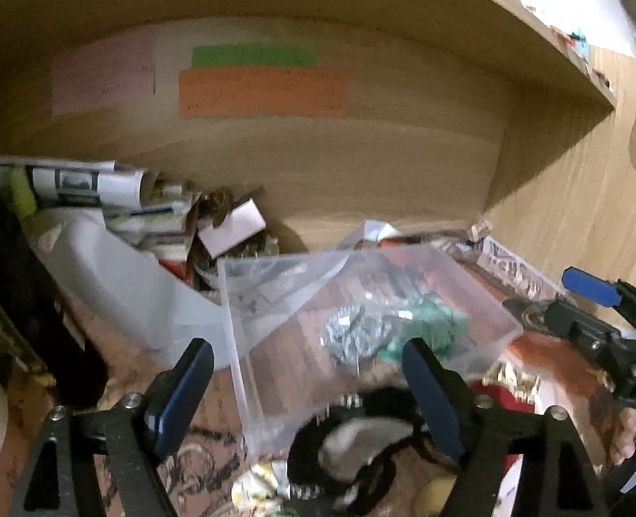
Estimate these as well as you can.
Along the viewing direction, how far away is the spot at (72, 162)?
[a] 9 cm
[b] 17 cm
b
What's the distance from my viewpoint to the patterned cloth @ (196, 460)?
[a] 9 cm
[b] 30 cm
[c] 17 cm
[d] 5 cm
c
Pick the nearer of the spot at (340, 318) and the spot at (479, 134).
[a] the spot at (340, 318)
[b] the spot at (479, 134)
a
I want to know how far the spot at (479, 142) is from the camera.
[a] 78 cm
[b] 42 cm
b
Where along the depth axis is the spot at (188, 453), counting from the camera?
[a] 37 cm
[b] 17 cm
b
